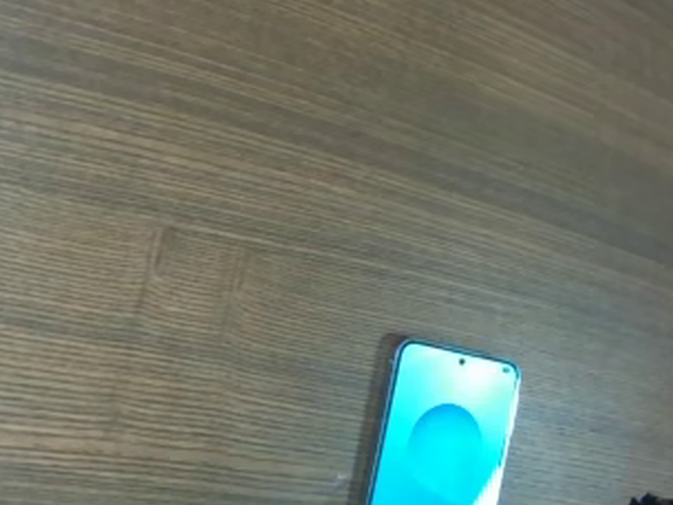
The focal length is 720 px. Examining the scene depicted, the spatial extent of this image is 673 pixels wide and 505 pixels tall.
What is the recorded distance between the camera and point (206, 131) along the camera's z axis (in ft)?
0.99

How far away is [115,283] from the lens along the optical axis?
0.928ft

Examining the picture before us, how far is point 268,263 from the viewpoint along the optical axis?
31.1cm

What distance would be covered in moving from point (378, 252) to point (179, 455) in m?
0.13

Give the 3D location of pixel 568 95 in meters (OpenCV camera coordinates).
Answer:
(0.124, -0.084, 0.389)

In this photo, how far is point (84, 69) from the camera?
11.10 inches

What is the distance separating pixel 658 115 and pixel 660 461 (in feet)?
0.65

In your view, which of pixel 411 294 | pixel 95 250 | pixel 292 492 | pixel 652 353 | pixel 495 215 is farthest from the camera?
pixel 652 353

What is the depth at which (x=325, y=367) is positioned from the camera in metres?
0.32

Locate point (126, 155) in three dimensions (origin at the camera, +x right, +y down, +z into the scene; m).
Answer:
(-0.085, -0.039, 0.288)

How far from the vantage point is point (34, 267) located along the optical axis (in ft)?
0.89

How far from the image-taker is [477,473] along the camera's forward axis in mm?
344

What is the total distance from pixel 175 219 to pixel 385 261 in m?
0.10

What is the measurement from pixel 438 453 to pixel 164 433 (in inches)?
5.06

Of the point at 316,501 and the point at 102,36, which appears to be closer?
the point at 102,36

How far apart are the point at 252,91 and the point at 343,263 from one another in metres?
0.09

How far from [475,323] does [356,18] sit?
15.7 centimetres

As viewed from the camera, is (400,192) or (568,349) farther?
(568,349)

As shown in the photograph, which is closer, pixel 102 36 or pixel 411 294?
pixel 102 36

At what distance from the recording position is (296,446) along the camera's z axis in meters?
0.31

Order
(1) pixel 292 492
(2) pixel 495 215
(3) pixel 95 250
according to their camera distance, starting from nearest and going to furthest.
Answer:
1. (3) pixel 95 250
2. (1) pixel 292 492
3. (2) pixel 495 215

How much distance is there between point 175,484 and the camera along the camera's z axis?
0.949 ft

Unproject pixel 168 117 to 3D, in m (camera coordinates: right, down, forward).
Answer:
(-0.069, -0.055, 0.296)
